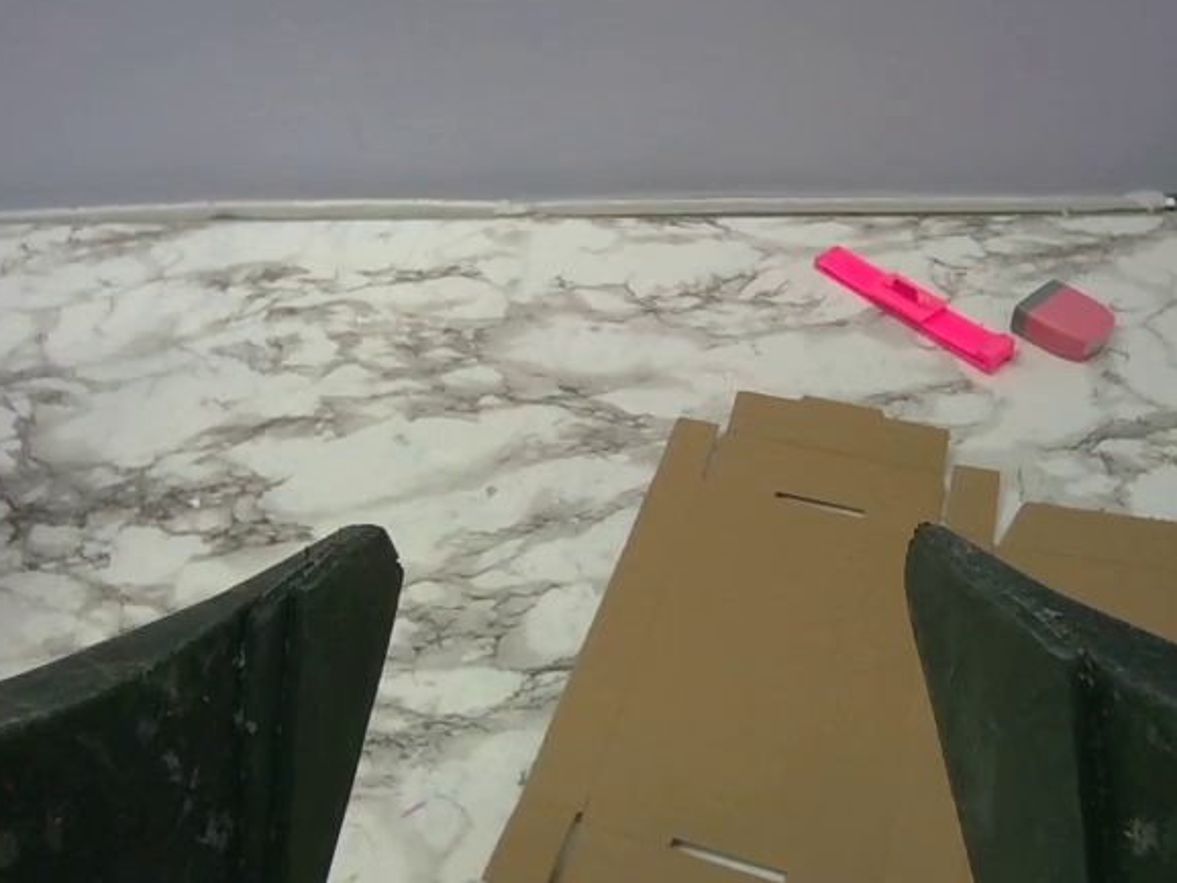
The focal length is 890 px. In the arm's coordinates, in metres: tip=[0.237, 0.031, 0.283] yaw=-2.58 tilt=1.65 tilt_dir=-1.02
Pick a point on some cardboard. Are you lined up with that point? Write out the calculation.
Cardboard: at (735, 792)
Where the gripper would land, going straight down: below the image
Gap right in the image ≈ 0.007 m
Gap up in the image ≈ 0.070 m
Image right, in the arm's axes = (cos(yaw), sin(yaw)) = (cos(-2.58), sin(-2.58)) = (-0.846, -0.533)
Image up, in the arm's axes = (-sin(yaw), cos(yaw)) = (0.533, -0.846)
Move = gap right * image right + gap up * image up = 0.007 * (-0.846, -0.533) + 0.070 * (0.533, -0.846) = (0.031, -0.063) m
Target = tip + move = (0.237, 0.031) + (0.031, -0.063) = (0.268, -0.032) m
Distance to move = sqrt(0.031^2 + (-0.063)^2) = 0.070 m
Lined up (within 0.02 m)? 0.070 >= 0.02, so no
